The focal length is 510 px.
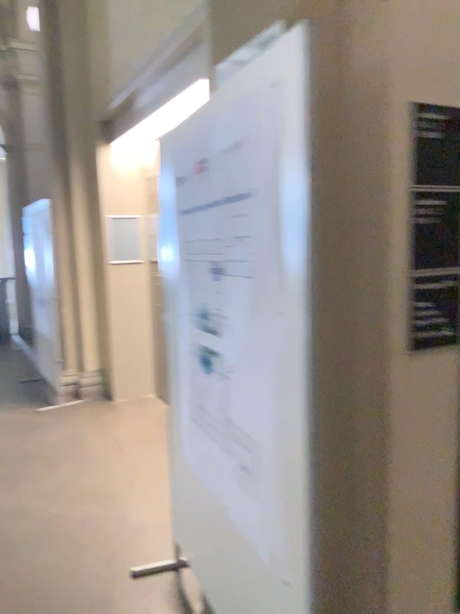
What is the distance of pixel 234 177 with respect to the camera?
1435 millimetres

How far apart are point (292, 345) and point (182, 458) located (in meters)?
1.14

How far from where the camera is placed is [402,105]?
128 cm

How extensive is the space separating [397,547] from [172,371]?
3.81 feet

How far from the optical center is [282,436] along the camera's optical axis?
4.15 feet

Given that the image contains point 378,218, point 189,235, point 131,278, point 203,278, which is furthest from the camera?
point 131,278

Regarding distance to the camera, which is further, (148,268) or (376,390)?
(148,268)

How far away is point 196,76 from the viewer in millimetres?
2975

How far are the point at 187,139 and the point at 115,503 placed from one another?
215 cm

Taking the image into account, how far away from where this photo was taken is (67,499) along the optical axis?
3.04 m

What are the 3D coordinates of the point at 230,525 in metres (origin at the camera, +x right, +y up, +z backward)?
(0.00, -0.72, -1.66)

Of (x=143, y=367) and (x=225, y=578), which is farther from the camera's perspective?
(x=143, y=367)

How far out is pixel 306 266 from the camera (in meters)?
1.11

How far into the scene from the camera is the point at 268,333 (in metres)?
1.31

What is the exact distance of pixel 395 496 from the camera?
55.1 inches

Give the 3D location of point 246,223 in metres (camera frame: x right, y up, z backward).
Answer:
(0.04, 0.22, -1.38)

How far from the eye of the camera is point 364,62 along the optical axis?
133 centimetres

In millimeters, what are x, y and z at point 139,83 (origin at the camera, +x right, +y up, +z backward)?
(-651, 1565, -3615)

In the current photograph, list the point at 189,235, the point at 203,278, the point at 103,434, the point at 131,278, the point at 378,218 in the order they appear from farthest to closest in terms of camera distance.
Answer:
1. the point at 131,278
2. the point at 103,434
3. the point at 189,235
4. the point at 203,278
5. the point at 378,218

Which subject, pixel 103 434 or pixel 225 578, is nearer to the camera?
pixel 225 578

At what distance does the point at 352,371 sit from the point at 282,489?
0.40 m

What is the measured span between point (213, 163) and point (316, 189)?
14.4 inches

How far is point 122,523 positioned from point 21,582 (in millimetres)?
585
